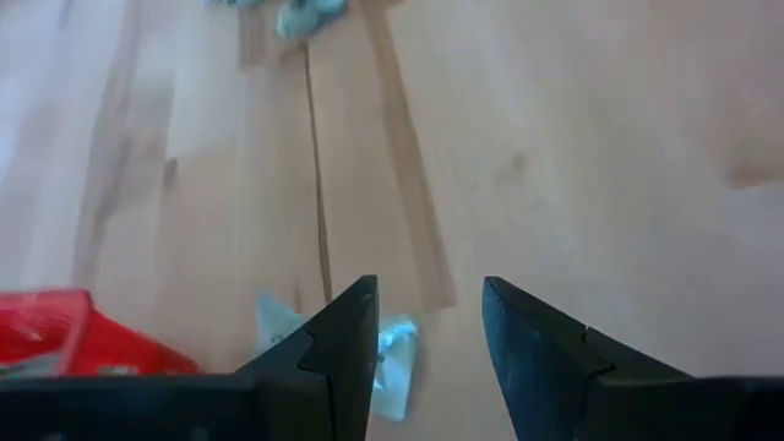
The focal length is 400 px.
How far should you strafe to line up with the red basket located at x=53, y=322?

11.1 cm left

